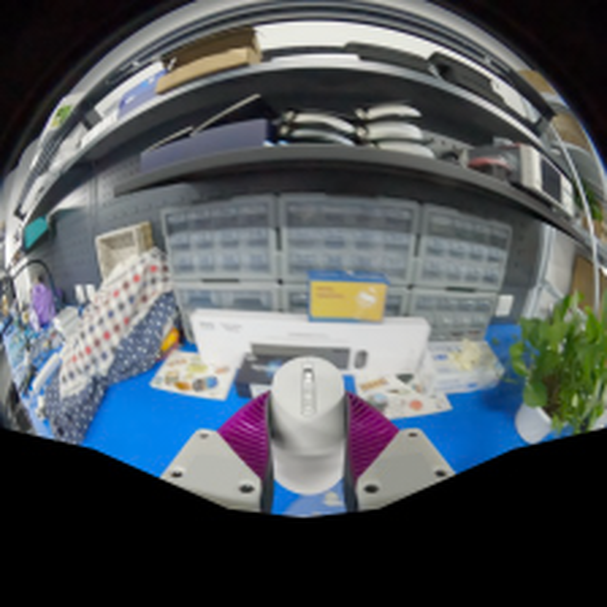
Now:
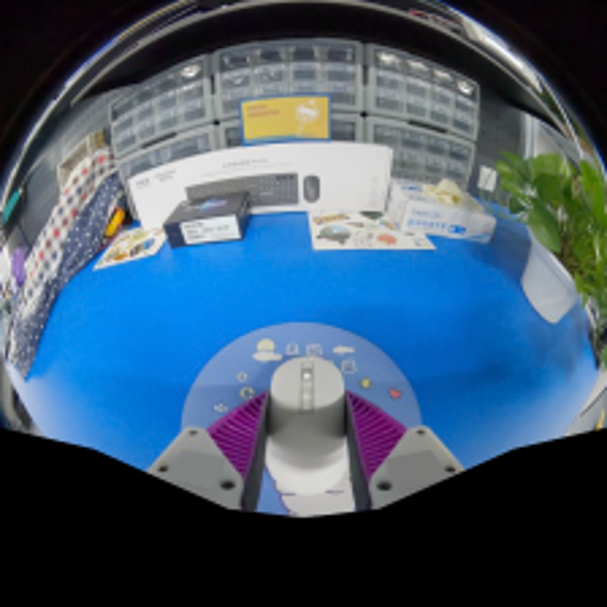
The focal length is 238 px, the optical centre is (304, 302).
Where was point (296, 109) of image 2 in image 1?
[358, 295]
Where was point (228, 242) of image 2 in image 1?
hidden
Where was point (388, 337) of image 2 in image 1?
hidden
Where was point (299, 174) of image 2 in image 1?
[352, 349]
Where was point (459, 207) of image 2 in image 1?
[475, 369]
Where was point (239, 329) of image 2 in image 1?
hidden
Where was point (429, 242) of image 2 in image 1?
[447, 402]
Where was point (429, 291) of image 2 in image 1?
[441, 449]
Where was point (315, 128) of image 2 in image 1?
[371, 313]
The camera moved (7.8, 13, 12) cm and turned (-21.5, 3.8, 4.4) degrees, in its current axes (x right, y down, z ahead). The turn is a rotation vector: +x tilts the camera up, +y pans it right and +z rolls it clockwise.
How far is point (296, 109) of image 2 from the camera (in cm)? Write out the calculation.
Match in image 1: (358, 295)
Lens distortion: too large to triangulate
Estimated depth: about 28.6 cm
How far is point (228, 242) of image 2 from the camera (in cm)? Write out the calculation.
Match in image 1: hidden, so can't triangulate
Estimated depth: about 37.5 cm
